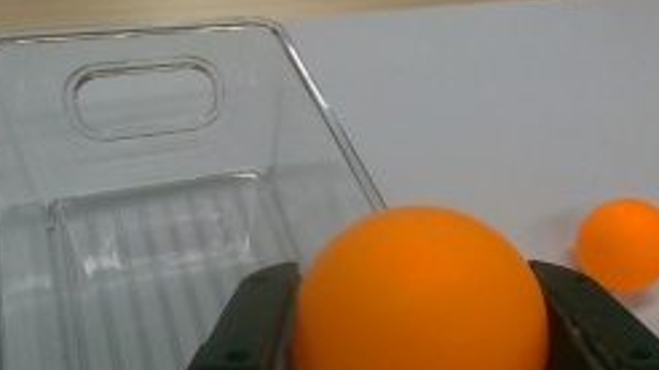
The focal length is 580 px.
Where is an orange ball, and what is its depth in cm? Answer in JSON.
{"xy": [421, 336], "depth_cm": 6.9}
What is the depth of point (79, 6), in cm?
34.9
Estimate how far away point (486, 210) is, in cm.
27.1
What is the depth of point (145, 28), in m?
0.197
